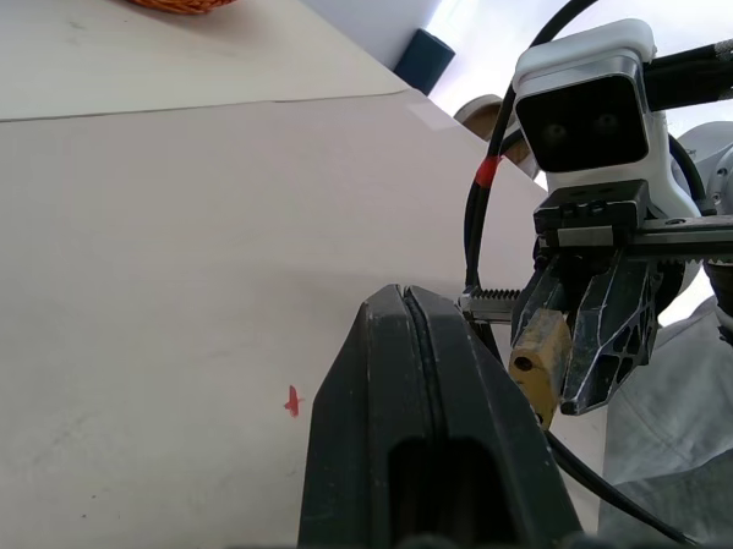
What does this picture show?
It shows a robot's black gripper fingers over a pale tabletop, with a second robot arm on the right holding a small yellowish-brown object.
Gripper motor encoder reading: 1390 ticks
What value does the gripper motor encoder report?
1390 ticks
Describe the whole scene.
A closed pair of dark gripper fingers points out over a pale, lightly marked table surface with a small red mark on it. On the right, another robot arm with a white camera housing and black cables grips a yellowish-brown piece that has a hole in it. Part of an orange woven item shows at the top edge, and grey fabric is visible at the lower right.
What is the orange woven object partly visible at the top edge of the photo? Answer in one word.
Basket
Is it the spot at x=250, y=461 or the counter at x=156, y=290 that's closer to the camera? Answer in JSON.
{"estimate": "spot at x=250, y=461"}
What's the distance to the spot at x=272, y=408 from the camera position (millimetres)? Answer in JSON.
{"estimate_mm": 207}
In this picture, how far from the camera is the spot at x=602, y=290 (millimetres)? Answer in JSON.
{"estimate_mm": 145}
